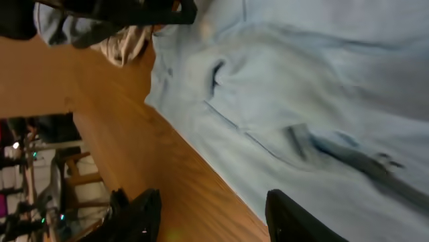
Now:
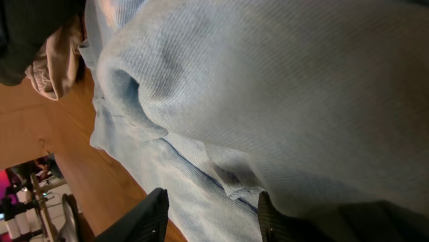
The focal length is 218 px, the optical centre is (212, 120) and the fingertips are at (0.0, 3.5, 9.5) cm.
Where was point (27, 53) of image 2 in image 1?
[112, 31]
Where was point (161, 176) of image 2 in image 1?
[195, 126]
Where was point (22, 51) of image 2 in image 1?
[109, 27]
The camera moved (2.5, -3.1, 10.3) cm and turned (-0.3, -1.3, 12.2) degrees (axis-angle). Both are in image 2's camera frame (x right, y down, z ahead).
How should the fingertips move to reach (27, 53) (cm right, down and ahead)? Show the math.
Match in image 1: (112, 31)
Lens distortion: small
Without the rotation = (112, 31) rotated by (0.3, 1.3, -12.2) degrees = (101, 53)
Shift in x = 101 - 27 = 74 px
Pixels from centre = 101 - 212 = -111 px
Depth = (focal length * move right - pixels from centre * move ahead) / shift = (218 * 2.5 - (-111) * 10.3) / 74 = (545 - (-1143.3)) / 74 = 1688.3 / 74 = 22.8 cm
Right of the camera ≈ -19.6 cm
Down from the camera ≈ -7.0 cm
Offset = (right, down, depth) - fingertips = (-19.6, -7.0, 22.8) - (0.0, 3.5, 9.5) = (-19.6, -10.5, 13.3) cm
If I closed now, would that point be between the fingertips? no
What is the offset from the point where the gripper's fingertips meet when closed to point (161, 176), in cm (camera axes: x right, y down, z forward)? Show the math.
Match in image 1: (195, 126)
Lens distortion: small
Without the rotation = (195, 126) rotated by (0.3, 1.3, -12.2) degrees = (201, 128)
Shift in y = 128 - 176 = -48 px
Pixels from centre = 128 - 120 = 8 px
Depth = (focal length * move down - pixels from centre * move ahead) / shift = (218 * (-3.1) - 8 * 10.3) / (-48) = (-675.8 - 82.4) / (-48) = -758.2 / (-48) = 15.8 cm
Right of the camera = (x - centre x) * depth / focal length = (161 - 212) * 15.8 / 218 = -3.7 cm
Down from the camera = (y - centre y) * depth / focal length = (176 - 120) * 15.8 / 218 = 4.1 cm
Offset = (right, down, depth) - fingertips = (-3.7, 4.1, 15.8) - (0.0, 3.5, 9.5) = (-3.7, 0.6, 6.3) cm
If I closed now, would that point be between the fingertips? no
